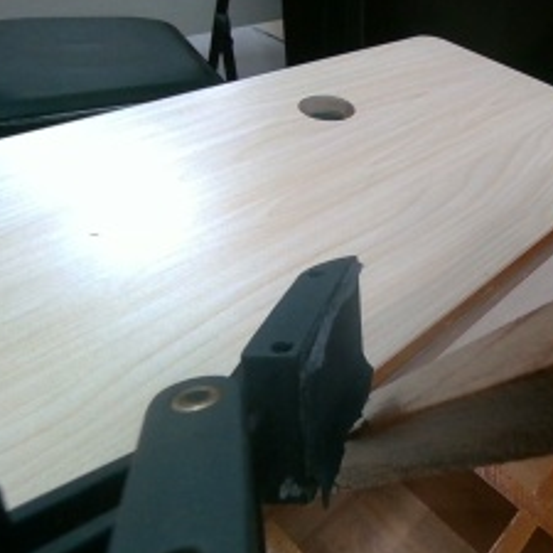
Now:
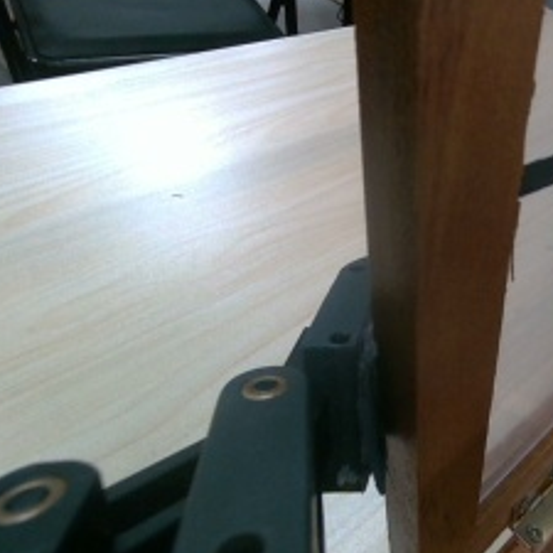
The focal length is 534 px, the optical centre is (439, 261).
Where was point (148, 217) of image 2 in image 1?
[68, 253]
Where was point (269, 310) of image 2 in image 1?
[170, 319]
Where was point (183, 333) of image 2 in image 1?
[95, 342]
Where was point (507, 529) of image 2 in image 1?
hidden
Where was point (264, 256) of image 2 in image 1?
[168, 277]
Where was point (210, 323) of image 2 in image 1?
[118, 333]
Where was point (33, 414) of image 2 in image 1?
out of view
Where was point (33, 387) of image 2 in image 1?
out of view
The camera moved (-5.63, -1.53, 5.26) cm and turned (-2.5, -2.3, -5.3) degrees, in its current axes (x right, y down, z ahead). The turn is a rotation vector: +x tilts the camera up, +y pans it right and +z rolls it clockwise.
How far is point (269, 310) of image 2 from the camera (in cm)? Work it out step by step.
In image 1: (170, 319)
Lens distortion: small
Without the rotation = (170, 319) rotated by (2.5, 2.3, 5.3) degrees = (194, 271)
Parallax in x = 194 − 269 = -75 px
Pixels from centre = 194 − 439 = -245 px
Depth = (focal length × move right − pixels from centre × move ahead) / parallax = (534 × (-5.63) − (-245) × 5.26) / (-75) = (-3006.42 − (-1288.7)) / (-75) = -1717.72 / (-75) = 22.9 cm
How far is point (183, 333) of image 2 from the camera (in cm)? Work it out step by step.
In image 1: (95, 342)
Lens distortion: small
Without the rotation = (95, 342) rotated by (2.5, 2.3, 5.3) degrees = (121, 287)
Parallax in x = 121 − 183 = -62 px
Pixels from centre = 121 − 439 = -318 px
Depth = (focal length × move right − pixels from centre × move ahead) / parallax = (534 × (-5.63) − (-318) × 5.26) / (-62) = (-3006.42 − (-1672.68)) / (-62) = -1333.74 / (-62) = 21.5 cm
